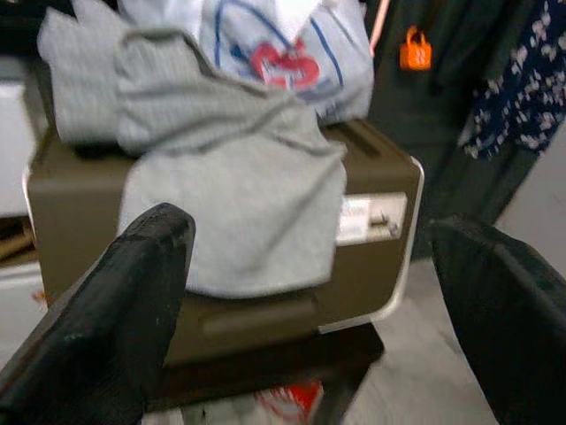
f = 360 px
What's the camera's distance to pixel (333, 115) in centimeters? ~46.1 centimetres
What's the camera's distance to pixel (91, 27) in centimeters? ~28.4 centimetres
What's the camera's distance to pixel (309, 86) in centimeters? ~42.7 centimetres
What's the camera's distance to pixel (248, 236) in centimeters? ~30.7 centimetres
